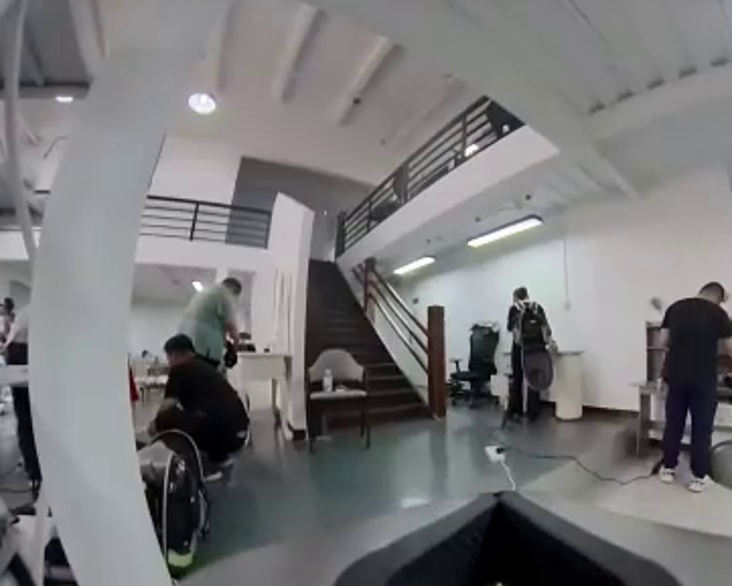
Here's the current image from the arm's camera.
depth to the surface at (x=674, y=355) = 1.25 metres
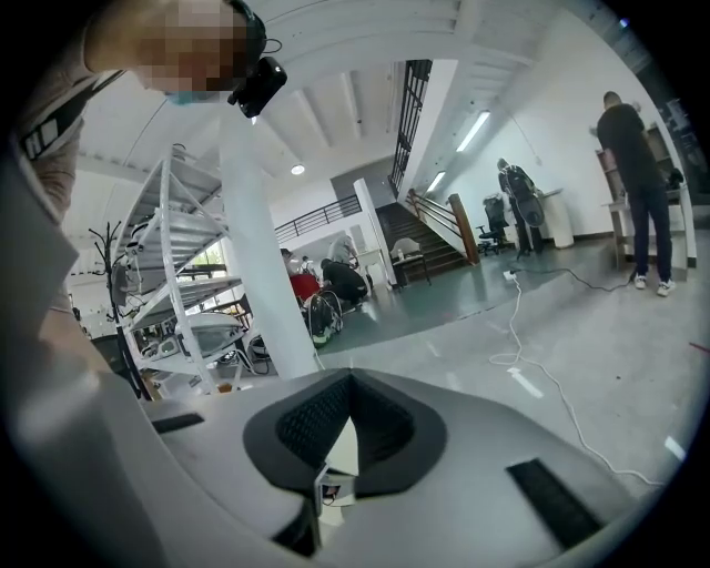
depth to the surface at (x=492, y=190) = 2.43 metres
